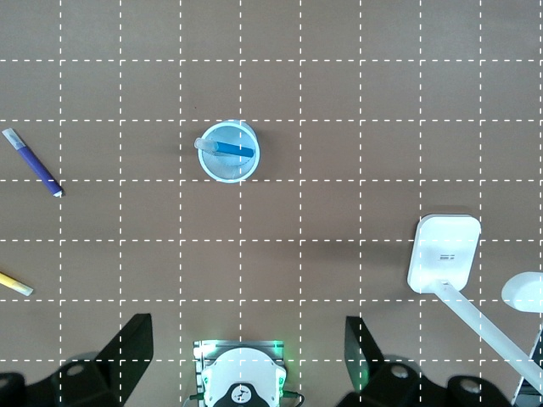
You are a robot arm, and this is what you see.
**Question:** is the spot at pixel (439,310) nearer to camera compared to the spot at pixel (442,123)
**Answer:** No.

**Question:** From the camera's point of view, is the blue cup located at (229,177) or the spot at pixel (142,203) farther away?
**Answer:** The spot at pixel (142,203).

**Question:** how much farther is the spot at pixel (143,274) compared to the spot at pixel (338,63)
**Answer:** 0.118 m.

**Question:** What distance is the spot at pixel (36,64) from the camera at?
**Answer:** 0.524 m.

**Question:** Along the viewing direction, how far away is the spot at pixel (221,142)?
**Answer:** 0.566 m.

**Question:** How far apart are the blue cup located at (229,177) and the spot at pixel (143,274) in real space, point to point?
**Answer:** 0.297 m.

